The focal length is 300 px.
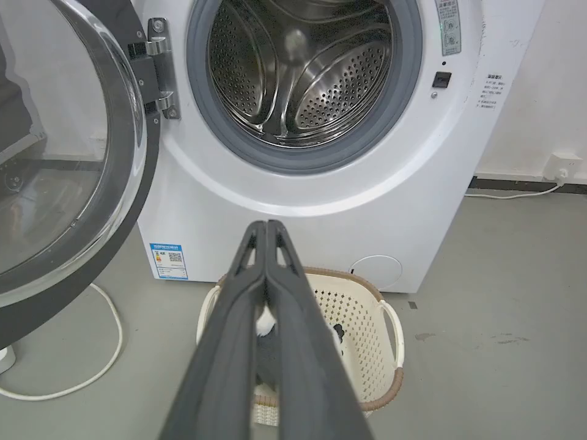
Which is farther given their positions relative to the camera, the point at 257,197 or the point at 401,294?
the point at 401,294

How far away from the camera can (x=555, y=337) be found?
674 millimetres

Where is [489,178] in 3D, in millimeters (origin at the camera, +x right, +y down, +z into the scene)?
(727, -154, 1139)

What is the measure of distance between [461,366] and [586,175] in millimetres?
1040

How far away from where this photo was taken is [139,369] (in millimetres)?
548

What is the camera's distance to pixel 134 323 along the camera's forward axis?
621mm

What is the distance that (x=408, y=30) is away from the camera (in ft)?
1.31

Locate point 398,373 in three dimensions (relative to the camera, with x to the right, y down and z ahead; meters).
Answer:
(0.143, 0.211, 0.420)

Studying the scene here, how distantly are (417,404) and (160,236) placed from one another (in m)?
0.58

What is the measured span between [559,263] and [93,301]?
4.036 ft

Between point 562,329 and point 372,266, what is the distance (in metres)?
0.47

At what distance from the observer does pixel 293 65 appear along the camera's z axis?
745 mm

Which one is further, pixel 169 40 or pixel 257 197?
pixel 257 197

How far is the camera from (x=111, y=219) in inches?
12.41

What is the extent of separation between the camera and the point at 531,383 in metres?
0.59

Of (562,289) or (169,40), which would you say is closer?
(169,40)

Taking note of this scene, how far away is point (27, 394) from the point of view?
1.617 feet

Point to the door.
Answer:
(121, 195)
